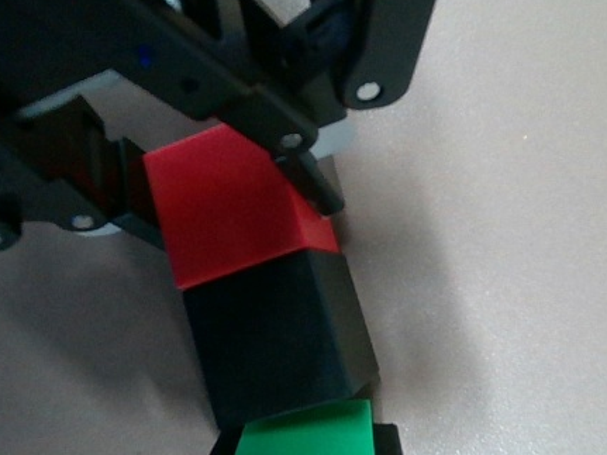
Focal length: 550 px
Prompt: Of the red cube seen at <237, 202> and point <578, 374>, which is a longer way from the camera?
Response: Point <578, 374>.

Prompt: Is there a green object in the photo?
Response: Yes, there is a green object at the bottom of the photo.

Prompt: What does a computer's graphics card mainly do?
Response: It mainly produces the images that are shown on the screen.

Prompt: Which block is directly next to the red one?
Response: The black block is directly next to the red block.

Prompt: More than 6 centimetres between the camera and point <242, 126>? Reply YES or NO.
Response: YES.

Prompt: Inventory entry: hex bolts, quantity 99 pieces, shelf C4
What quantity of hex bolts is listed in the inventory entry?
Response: 99 pieces

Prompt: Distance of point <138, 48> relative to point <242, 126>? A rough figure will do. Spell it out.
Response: Three centimetres.

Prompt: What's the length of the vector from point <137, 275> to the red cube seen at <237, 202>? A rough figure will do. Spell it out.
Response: Six centimetres.

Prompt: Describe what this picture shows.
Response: Black gripper parts reach over a row of coloured blocks on a plain pale surface.

